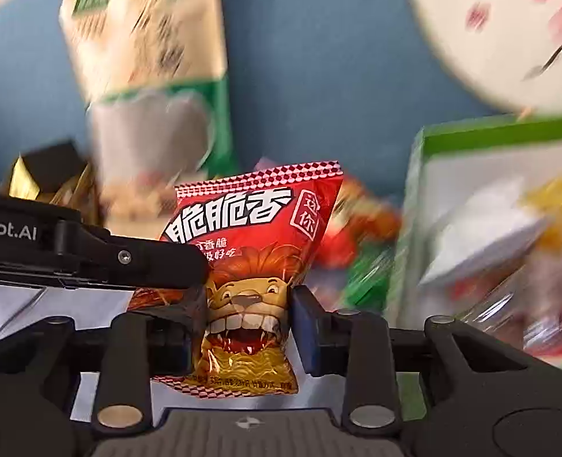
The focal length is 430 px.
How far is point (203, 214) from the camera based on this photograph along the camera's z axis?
15.3 centimetres

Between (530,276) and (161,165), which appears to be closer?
(530,276)

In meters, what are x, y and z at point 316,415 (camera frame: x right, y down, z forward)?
(0.006, 0.029, 0.062)

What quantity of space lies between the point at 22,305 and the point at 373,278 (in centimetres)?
32.0

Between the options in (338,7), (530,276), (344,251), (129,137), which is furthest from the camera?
(129,137)

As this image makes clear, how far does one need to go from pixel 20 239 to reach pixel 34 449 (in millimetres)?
63

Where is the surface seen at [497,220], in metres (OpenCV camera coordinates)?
(0.116, -0.002, 0.208)

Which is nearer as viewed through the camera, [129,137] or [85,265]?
[85,265]

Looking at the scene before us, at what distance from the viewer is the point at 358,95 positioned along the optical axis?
332mm

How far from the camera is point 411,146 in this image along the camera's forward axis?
1.086ft

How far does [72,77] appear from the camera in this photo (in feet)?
1.437

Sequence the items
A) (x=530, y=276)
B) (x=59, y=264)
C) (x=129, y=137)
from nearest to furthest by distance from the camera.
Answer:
(x=59, y=264) → (x=530, y=276) → (x=129, y=137)

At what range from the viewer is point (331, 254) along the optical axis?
0.276 meters

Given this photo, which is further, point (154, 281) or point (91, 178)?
point (91, 178)

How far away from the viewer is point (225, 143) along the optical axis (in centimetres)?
35.5

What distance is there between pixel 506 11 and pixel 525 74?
4.8cm

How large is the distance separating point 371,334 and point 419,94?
0.271 meters

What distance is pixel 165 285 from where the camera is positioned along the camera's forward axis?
0.429 feet

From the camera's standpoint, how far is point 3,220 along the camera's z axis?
0.297 feet

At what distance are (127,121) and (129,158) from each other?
3.2cm

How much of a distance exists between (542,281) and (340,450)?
0.433ft

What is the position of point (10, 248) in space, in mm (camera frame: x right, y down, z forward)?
(-67, 6, 92)

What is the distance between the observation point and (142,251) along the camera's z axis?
13.0 cm
